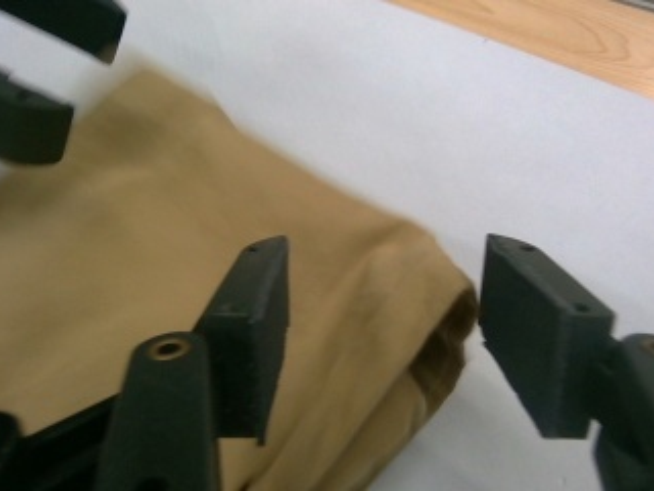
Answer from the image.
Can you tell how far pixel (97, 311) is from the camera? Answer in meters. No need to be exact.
0.17 meters
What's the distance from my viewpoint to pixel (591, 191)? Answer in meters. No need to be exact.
0.17 meters
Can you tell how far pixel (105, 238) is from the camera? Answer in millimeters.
184 millimeters
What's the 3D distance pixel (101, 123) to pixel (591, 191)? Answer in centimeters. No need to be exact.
22 centimeters
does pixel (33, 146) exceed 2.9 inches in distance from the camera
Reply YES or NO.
YES
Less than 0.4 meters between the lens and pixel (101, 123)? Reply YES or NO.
YES
